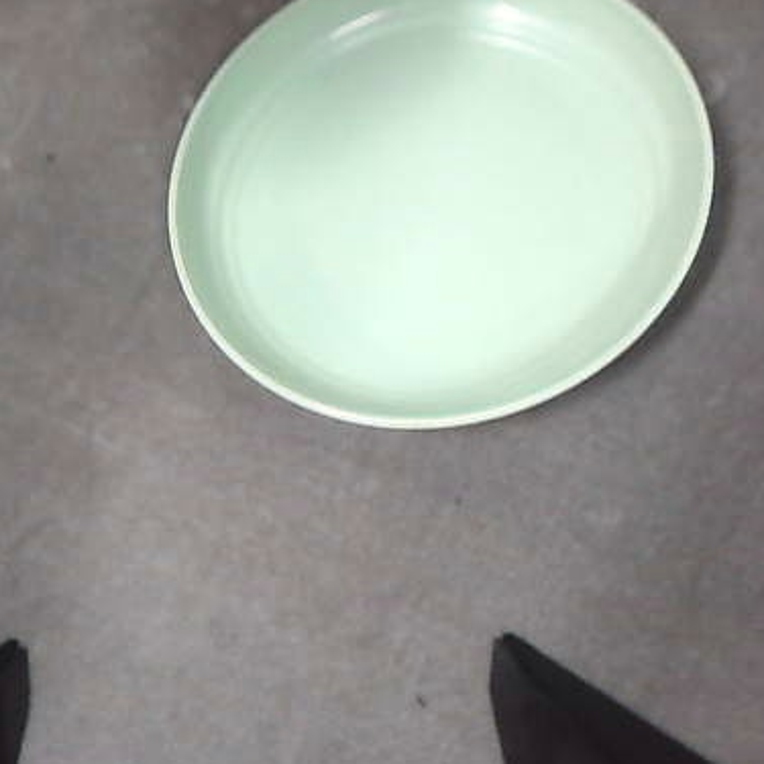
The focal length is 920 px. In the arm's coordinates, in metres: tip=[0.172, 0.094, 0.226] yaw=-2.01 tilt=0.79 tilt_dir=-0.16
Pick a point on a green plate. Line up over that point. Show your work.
Green plate: at (443, 174)
Going straight down, the gripper lands at: (421, 755)
Error right in the picture ~ 0.023 m
Error up in the picture ~ 0.222 m
Picture right, in the arm's axes = (cos(yaw), sin(yaw)) = (cos(-2.01), sin(-2.01)) = (-0.425, -0.905)
Picture up, in the arm's axes = (-sin(yaw), cos(yaw)) = (0.905, -0.425)
Move = error right * picture right + error up * picture up = 0.023 * (-0.425, -0.905) + 0.222 * (0.905, -0.425) = (0.191, -0.115) m
Goal = tip + move = (0.172, 0.094) + (0.191, -0.115) = (0.363, -0.021) m
Distance to move = sqrt(0.191**2 + (-0.115)**2) = 0.223 m
Lined up to begin with (within 0.02 m)? 0.223 >= 0.02, so no
